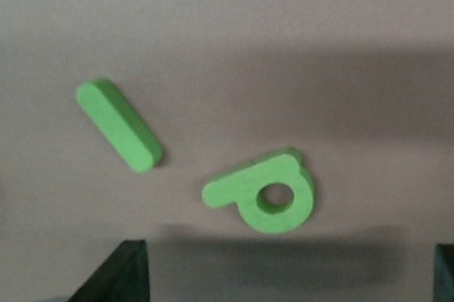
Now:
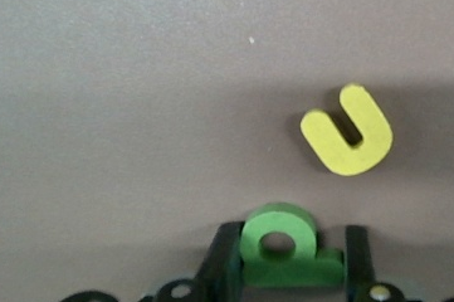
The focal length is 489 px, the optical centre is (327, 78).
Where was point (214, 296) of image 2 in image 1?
on the gripper
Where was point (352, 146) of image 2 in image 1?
out of view
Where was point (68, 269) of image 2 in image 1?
out of view
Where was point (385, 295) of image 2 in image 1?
on the gripper
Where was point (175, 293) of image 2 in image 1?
on the gripper
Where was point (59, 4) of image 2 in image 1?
out of view
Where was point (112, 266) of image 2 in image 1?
out of view
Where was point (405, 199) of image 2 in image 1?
out of view
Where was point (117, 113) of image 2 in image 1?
out of view
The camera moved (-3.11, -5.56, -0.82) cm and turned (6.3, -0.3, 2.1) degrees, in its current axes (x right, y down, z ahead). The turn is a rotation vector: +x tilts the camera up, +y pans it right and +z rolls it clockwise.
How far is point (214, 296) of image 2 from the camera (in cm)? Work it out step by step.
Match in image 1: it moves with the camera, so can't triangulate
Depth by eye: about 12.3 cm
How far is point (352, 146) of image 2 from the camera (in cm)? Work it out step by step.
Match in image 1: out of view, so can't triangulate
Depth by eye: about 15.2 cm
